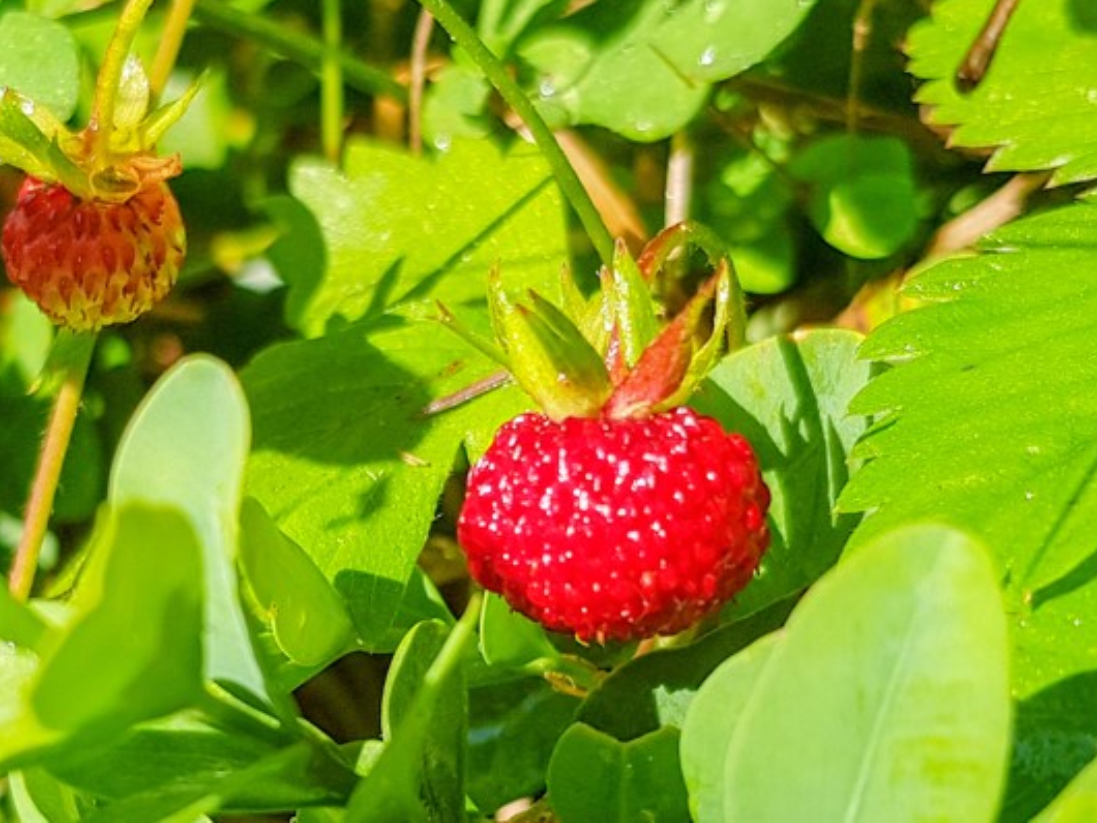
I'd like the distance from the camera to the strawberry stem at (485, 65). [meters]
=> Around 0.128 meters.
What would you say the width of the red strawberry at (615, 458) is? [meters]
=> Best guess: 0.012 meters.
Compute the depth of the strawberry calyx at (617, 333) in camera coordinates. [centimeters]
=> 12.4 centimeters, roughly.
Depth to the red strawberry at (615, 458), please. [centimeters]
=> About 11.8 centimeters from the camera.
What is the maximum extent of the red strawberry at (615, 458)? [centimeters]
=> I'd put the red strawberry at (615, 458) at 1.8 centimeters.
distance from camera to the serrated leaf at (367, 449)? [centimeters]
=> Roughly 14.1 centimeters from the viewpoint.
